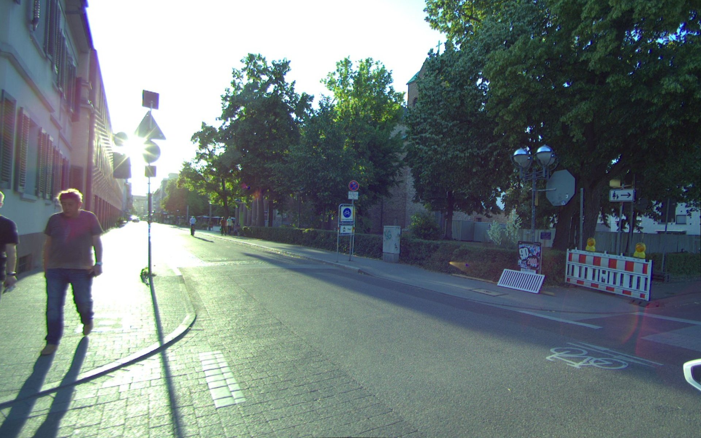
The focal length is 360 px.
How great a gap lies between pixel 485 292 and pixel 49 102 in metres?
12.2

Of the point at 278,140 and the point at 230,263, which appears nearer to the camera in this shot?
the point at 230,263

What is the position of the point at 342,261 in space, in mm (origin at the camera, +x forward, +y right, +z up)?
(14027, -431, -1497)

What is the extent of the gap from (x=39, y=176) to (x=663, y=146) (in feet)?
56.8

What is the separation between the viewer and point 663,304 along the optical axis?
8.93 m

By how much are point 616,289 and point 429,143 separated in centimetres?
850

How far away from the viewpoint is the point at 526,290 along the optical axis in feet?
30.7

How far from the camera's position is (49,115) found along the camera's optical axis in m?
10.5

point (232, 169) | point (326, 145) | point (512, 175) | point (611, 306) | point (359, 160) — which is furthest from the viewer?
point (359, 160)

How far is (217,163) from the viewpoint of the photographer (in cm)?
3339

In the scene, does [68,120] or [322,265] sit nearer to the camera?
[322,265]

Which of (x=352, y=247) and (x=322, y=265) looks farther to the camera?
(x=352, y=247)

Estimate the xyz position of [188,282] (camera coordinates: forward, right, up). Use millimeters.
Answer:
(8565, -3912, -1397)

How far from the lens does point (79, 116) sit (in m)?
15.4

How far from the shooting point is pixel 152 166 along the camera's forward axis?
9328 millimetres

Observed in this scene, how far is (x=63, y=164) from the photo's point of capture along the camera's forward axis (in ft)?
43.3

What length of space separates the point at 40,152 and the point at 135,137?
235 cm

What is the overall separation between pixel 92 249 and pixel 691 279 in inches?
729

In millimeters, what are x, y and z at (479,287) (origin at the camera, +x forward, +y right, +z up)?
(9477, 3342, -1673)

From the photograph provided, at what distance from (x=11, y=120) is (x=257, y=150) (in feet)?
83.2

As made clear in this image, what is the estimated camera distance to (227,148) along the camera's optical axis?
30.6 metres

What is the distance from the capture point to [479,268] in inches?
445

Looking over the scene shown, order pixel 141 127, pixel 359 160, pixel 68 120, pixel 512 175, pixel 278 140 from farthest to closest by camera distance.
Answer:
pixel 359 160 > pixel 278 140 > pixel 68 120 > pixel 512 175 > pixel 141 127
